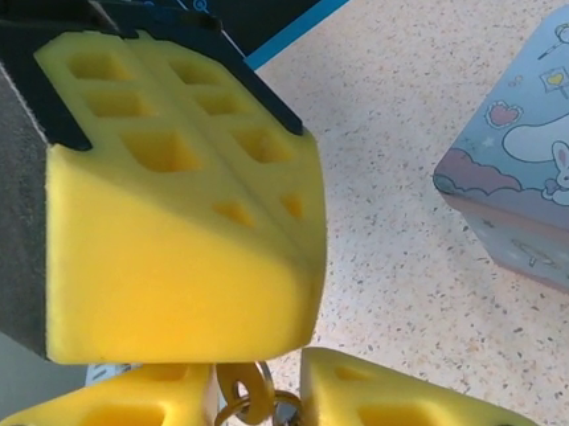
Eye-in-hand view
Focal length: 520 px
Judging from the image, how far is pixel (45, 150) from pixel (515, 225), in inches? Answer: approx. 8.5 in
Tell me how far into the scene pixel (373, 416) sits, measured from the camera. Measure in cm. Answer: approx. 7.4 cm
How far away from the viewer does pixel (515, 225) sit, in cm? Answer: approx. 23.4 cm
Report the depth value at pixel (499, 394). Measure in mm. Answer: approx. 259 mm
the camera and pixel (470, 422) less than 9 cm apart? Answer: yes
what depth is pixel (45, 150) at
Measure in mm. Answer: approx. 64 mm
